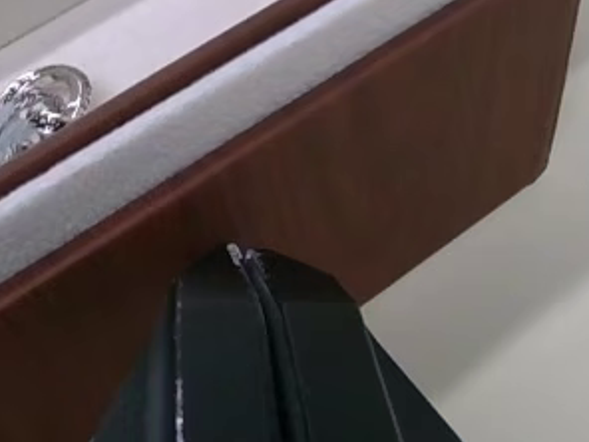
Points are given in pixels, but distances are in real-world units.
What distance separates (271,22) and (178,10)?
0.056m

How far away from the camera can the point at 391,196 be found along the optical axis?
0.120 m

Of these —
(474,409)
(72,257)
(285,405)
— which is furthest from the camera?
(474,409)

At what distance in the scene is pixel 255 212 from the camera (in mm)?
101

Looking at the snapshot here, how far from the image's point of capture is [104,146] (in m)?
0.085

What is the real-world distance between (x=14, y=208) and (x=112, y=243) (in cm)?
1.2

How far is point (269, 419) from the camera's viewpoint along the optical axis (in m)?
0.063

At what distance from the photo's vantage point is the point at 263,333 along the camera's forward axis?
0.241 feet

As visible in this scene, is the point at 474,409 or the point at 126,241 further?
the point at 474,409

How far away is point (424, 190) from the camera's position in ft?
0.416

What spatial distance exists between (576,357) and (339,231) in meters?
0.046

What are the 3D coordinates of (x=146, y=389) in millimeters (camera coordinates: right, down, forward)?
(-13, 15, 69)

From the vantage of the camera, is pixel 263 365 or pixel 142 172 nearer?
pixel 263 365

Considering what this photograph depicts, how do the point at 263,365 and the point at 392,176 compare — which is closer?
the point at 263,365

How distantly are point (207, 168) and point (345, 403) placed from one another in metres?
0.037

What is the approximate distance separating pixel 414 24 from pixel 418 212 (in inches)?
1.44

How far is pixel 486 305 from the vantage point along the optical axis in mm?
140

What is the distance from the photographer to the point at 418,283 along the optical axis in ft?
0.474

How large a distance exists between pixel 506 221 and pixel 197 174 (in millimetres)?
76

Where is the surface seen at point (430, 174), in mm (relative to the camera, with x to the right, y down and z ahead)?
(21, -7, 125)

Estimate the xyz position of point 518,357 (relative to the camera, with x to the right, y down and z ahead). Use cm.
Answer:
(3.6, 2.2, 13.4)

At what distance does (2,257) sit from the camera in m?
0.083

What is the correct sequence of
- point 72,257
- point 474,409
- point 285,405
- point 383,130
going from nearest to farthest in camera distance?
point 285,405, point 72,257, point 383,130, point 474,409
